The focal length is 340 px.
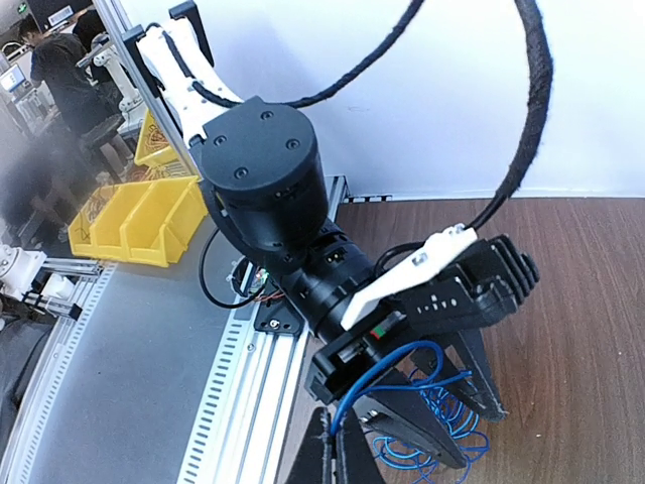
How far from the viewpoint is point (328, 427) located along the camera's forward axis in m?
0.08

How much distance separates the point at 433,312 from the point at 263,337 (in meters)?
0.36

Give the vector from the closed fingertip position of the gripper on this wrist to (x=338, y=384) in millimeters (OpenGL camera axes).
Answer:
(4, -20, -73)

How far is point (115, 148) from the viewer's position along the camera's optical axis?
1893 millimetres

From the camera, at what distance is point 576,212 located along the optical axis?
1.475 feet

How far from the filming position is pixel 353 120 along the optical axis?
1.731ft

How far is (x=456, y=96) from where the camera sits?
45.4cm

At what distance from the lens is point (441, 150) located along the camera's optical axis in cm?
53.6

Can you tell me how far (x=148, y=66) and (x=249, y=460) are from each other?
18.09 inches

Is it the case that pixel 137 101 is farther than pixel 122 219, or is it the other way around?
pixel 137 101

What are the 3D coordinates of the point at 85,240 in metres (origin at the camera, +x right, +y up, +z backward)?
(-0.565, -0.002, -0.661)

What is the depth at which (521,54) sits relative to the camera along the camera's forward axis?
14.85 inches

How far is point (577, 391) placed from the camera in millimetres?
294

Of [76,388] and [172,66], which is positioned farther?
[76,388]

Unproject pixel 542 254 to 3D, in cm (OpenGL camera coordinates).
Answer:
(30.8, -2.1, -42.3)

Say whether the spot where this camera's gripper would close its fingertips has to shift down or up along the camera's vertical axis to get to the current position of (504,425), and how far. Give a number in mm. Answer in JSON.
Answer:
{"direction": "down", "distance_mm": 148}

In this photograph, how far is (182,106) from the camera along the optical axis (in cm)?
25.3

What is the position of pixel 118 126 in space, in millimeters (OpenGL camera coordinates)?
(-1285, 696, -1757)

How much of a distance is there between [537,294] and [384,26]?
16.22 inches

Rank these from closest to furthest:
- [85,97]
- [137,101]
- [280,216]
[280,216]
[137,101]
[85,97]

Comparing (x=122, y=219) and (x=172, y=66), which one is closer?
(x=172, y=66)

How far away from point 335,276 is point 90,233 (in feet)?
2.22

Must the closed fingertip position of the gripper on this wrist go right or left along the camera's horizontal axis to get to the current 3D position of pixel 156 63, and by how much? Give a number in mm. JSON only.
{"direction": "left", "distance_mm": 165}

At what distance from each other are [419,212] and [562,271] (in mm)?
242

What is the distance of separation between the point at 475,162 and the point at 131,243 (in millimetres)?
643

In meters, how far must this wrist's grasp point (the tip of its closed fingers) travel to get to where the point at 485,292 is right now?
0.06

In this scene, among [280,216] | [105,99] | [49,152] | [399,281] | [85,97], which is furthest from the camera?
[105,99]
